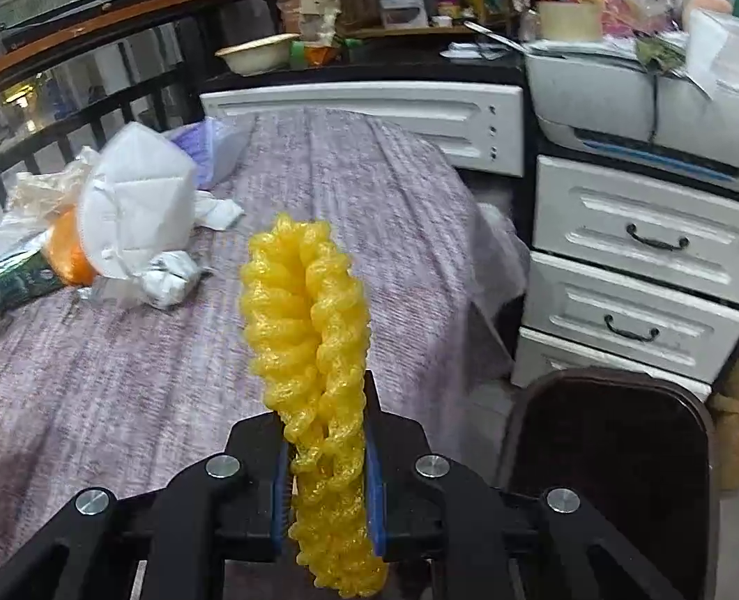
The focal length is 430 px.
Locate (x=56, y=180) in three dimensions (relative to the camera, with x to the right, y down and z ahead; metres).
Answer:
(-0.275, -0.105, 0.294)

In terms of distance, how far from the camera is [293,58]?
0.843 m

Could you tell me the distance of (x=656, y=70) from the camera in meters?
0.382

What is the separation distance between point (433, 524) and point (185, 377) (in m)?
0.190

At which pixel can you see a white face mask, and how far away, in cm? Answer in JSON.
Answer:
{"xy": [137, 209], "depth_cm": 27.4}

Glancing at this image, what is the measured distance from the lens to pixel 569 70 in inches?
18.60

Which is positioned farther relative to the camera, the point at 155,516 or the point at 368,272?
the point at 368,272

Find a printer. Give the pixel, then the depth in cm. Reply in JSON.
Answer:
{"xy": [654, 115], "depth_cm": 43.3}

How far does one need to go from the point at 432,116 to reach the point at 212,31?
3.714 feet

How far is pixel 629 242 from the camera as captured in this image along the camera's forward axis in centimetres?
61.0

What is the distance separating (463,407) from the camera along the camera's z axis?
0.258 meters

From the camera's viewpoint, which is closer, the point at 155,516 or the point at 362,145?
the point at 155,516

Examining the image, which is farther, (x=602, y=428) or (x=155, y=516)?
(x=602, y=428)

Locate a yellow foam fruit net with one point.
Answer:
(309, 332)

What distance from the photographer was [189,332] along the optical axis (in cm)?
24.8

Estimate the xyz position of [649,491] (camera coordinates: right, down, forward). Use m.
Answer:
(0.325, 0.220, 0.378)

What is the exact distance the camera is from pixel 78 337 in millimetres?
258

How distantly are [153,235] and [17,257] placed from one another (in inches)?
5.99

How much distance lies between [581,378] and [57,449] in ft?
1.407

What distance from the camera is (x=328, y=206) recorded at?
1.148 ft
